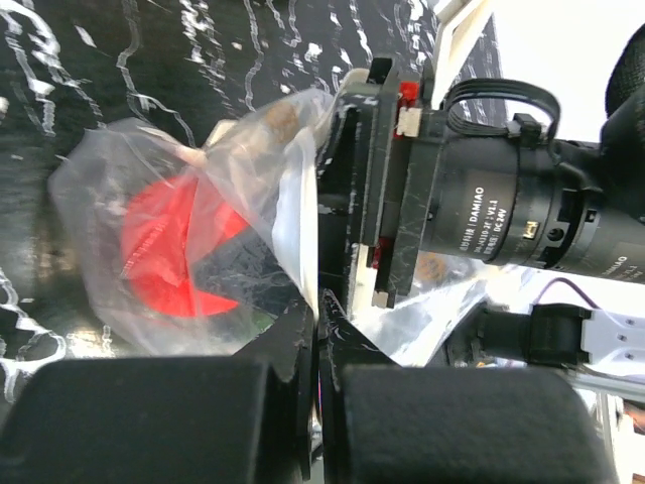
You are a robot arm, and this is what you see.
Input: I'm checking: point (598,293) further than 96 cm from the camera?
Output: No.
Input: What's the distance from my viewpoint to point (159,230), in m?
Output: About 0.218 m.
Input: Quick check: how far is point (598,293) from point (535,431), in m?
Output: ~0.837 m
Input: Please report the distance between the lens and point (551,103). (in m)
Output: Approximately 0.160 m.
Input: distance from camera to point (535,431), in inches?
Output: Close to 1.2 in.
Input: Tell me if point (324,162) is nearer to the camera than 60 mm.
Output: No.
